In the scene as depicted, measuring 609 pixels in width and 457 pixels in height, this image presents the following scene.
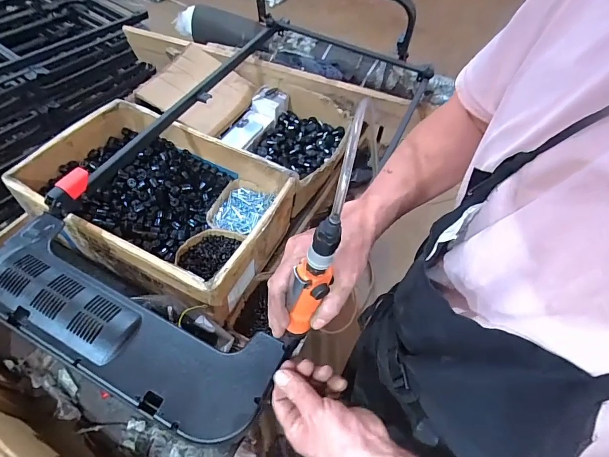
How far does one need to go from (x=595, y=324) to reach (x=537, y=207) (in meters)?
0.085

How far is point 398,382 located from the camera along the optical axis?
45.7 cm

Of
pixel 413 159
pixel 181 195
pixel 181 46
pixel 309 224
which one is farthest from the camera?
pixel 181 46

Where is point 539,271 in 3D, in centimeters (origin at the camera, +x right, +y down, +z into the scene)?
(16.5, 3.0, 27.8)

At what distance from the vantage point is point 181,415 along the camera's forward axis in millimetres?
463

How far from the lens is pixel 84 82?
1511 millimetres

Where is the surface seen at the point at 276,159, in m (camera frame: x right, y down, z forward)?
(-0.080, -0.188, 1.018)

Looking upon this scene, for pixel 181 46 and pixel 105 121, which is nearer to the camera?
pixel 105 121

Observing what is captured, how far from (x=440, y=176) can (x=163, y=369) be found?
0.439 metres

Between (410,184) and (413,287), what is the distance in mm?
159

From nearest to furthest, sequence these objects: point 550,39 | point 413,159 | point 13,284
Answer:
point 550,39, point 413,159, point 13,284

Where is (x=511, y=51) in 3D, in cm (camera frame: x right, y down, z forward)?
(19.3, -16.7, 36.7)

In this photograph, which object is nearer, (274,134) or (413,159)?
(413,159)

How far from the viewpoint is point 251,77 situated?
1.126 metres

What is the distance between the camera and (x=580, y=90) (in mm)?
268

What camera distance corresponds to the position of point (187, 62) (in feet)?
3.692

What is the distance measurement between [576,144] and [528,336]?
13.7 centimetres

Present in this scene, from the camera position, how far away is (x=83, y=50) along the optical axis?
4.962 ft

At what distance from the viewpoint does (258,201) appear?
900 mm

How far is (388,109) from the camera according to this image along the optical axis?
1078mm

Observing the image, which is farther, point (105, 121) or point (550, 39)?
point (105, 121)

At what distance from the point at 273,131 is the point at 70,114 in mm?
1000

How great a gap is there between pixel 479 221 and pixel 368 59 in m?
0.868
